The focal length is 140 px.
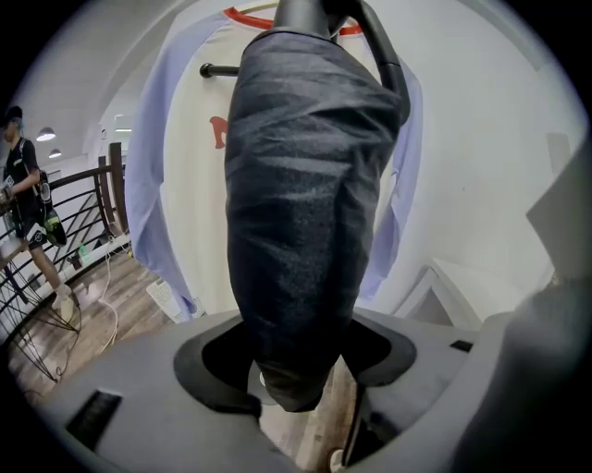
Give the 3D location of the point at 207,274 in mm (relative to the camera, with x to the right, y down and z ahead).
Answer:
(-173, 75, 240)

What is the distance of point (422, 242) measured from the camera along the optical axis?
370 millimetres

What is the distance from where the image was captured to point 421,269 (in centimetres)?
39.7

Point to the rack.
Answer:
(219, 70)

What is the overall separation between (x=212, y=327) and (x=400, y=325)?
11.1 centimetres

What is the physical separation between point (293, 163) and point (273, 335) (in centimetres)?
9.0

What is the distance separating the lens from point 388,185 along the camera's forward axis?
19.8cm

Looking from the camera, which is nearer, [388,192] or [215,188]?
[215,188]

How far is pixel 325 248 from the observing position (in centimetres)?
6.1

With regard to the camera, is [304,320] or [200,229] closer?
[304,320]

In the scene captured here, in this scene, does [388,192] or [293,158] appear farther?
[388,192]

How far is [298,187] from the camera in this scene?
5.4 cm

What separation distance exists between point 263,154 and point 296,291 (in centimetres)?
6.4

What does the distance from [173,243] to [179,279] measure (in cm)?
8.8

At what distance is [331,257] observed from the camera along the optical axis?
6.1 centimetres

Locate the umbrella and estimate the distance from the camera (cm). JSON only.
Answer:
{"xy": [302, 203], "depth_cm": 5.6}

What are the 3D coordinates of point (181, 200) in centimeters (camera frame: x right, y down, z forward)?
(-17.5, -5.4, 17.5)

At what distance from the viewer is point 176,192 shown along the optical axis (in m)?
0.168

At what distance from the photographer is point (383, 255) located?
0.817 feet
